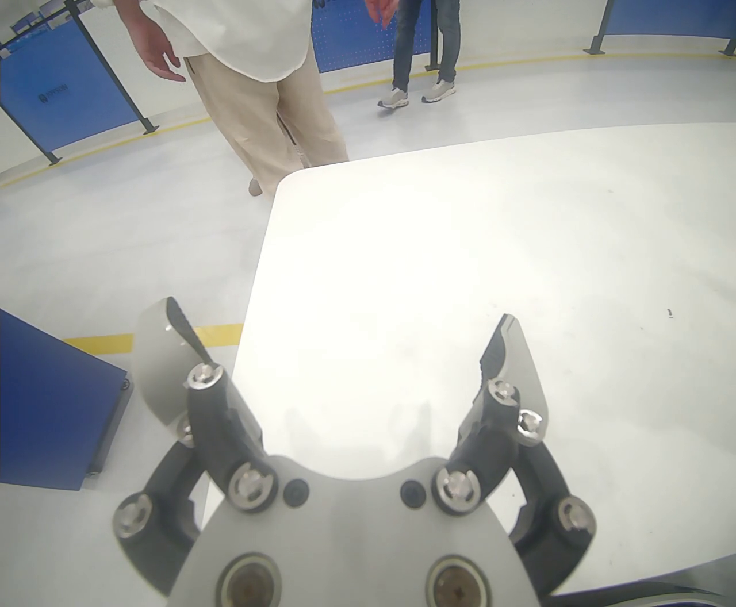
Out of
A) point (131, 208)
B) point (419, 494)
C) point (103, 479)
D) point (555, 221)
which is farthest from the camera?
point (131, 208)

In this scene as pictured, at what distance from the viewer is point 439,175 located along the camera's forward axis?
0.46 m

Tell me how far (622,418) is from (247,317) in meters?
0.40

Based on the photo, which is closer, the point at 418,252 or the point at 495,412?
the point at 495,412

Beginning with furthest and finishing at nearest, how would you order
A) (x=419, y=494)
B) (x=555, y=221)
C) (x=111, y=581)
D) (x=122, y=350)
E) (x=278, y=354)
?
(x=122, y=350) > (x=111, y=581) > (x=555, y=221) > (x=278, y=354) > (x=419, y=494)

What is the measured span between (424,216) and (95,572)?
60.73 inches

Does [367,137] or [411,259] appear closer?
[411,259]

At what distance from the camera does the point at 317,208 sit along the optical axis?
0.46 metres

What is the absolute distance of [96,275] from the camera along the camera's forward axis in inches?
64.02

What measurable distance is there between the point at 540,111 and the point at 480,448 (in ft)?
8.01

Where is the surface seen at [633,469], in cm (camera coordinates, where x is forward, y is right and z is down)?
(20.2, 22.4, 13.5)

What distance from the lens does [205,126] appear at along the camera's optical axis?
2.65 metres

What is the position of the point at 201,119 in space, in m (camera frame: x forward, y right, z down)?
(2.795, -1.646, -1.940)

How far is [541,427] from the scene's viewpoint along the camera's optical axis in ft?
0.26

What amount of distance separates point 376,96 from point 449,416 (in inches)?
108.39

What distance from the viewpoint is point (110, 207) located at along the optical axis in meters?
2.08

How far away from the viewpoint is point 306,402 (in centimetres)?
27.9

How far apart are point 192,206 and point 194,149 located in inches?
36.14

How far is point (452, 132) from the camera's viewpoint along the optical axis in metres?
1.76

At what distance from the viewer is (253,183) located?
1.80 meters

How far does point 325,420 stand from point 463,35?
3.24 m

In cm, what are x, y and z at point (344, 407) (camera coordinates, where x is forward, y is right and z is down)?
(27.0, -1.3, 10.2)
